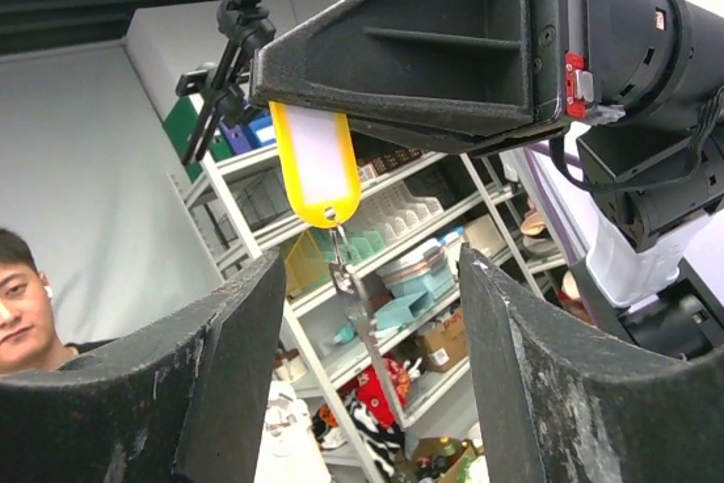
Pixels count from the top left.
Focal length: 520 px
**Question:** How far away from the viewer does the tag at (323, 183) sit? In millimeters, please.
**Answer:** 140mm.

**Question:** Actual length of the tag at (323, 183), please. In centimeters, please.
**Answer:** 3.3cm.

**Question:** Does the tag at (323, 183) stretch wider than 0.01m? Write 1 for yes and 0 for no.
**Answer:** 1

